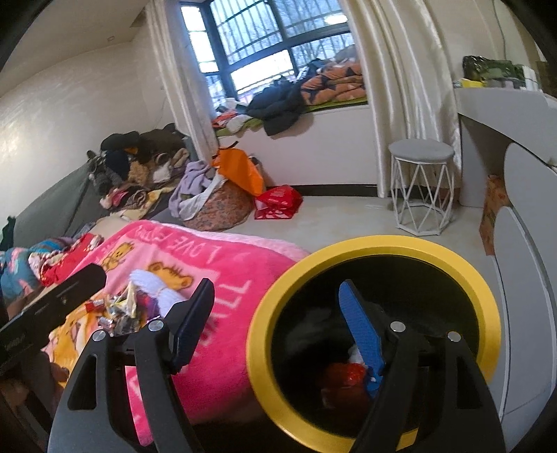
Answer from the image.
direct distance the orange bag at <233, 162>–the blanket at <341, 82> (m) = 0.939
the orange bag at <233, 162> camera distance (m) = 1.490
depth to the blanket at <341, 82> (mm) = 1039
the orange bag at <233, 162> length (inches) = 16.4
